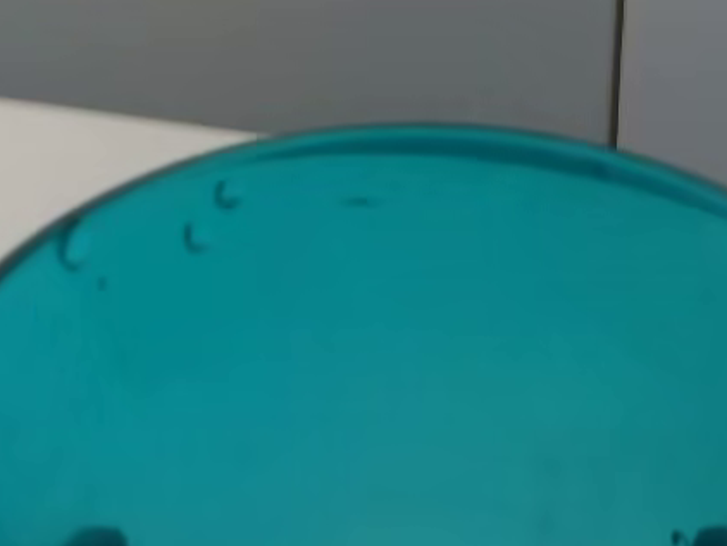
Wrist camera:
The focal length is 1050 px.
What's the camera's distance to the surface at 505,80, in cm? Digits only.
50.6
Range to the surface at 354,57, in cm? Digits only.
53.3
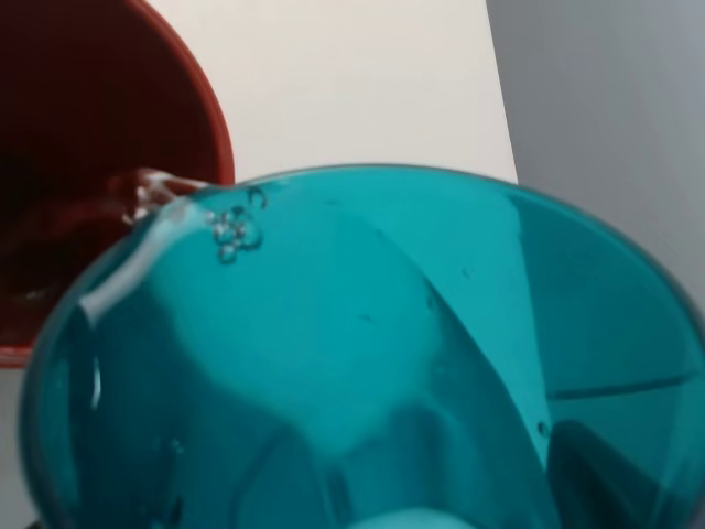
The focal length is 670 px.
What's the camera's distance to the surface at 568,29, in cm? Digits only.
46.8
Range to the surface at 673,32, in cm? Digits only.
41.8
